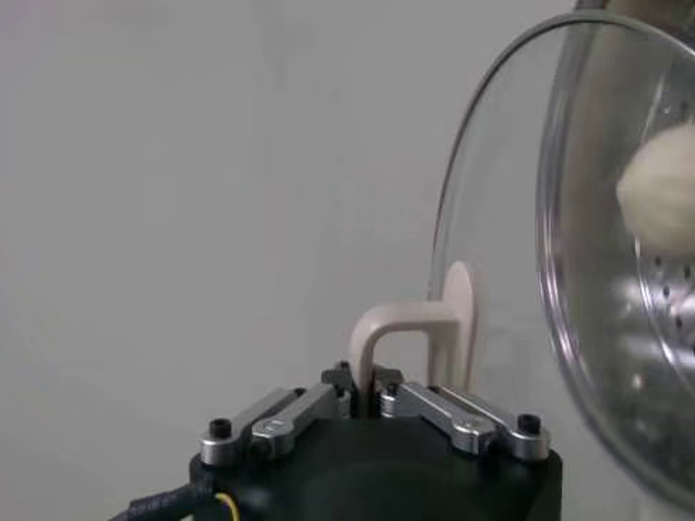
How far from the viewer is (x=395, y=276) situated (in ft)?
1.86

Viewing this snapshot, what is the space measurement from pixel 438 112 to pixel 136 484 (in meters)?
0.62

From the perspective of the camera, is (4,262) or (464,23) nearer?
(464,23)

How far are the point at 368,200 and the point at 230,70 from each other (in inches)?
8.92

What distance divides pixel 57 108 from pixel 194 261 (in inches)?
10.08

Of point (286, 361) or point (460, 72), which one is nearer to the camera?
point (460, 72)

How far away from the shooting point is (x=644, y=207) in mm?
276

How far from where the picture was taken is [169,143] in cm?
56.4

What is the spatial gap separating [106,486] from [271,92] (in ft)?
1.84

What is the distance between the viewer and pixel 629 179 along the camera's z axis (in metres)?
0.28

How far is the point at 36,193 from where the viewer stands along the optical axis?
581mm

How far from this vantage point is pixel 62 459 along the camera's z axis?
616mm

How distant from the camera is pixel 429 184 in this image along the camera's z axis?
554 millimetres

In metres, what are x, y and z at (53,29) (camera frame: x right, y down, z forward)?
(-0.361, -0.284, 0.558)

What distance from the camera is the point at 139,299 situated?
587 millimetres

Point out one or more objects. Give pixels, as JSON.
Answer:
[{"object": "clear lid", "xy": [501, 214]}, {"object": "bar handle", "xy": [398, 315]}]

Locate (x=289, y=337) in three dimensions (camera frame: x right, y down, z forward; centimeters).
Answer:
(-7.3, 9.6, 58.0)
